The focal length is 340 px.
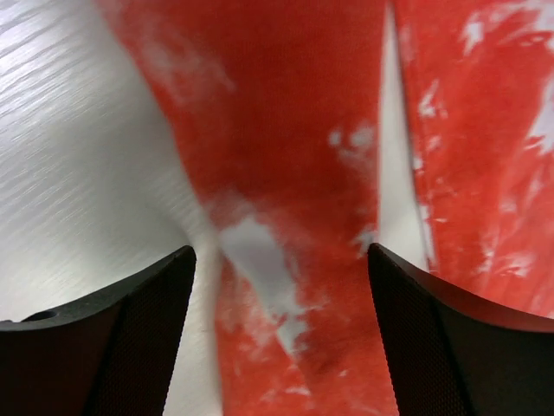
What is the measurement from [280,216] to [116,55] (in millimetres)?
94

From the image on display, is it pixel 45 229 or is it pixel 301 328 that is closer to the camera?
pixel 45 229

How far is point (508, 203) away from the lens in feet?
0.742

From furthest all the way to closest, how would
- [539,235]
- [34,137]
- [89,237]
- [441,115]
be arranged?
[539,235] → [441,115] → [89,237] → [34,137]

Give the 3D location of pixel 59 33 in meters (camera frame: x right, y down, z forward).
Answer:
(-0.069, -0.054, 0.103)

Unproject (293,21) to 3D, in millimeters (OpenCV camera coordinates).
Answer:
(4, -73, 130)

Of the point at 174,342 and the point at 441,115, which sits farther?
the point at 441,115

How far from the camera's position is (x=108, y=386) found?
0.248ft

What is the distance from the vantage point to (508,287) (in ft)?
0.902

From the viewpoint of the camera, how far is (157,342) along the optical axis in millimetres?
104

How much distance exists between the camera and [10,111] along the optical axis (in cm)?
10.6

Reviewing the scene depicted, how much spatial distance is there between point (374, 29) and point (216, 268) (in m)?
0.128

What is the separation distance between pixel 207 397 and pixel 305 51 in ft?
0.628

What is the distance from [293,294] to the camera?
18.5 cm

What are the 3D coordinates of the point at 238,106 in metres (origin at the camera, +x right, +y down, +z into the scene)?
(-0.017, -0.041, 0.135)

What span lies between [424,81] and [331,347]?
0.523 ft

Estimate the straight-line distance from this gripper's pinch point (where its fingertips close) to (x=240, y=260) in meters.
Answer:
0.026

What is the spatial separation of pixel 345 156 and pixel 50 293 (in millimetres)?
141

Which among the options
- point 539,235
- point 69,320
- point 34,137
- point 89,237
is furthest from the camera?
point 539,235

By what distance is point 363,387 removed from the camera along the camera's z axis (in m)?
0.230

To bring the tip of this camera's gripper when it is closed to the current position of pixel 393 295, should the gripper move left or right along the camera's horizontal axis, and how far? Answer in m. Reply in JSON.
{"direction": "right", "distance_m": 0.038}

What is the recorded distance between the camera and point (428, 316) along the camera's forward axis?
85 mm

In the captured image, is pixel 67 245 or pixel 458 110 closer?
pixel 67 245

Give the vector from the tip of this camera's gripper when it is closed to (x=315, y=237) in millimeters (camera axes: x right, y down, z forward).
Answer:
(19, -4, 30)

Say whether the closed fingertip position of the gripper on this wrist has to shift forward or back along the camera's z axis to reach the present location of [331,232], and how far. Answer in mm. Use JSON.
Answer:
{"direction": "forward", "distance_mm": 33}

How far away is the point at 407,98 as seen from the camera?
6.47 inches

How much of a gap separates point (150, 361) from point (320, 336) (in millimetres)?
126
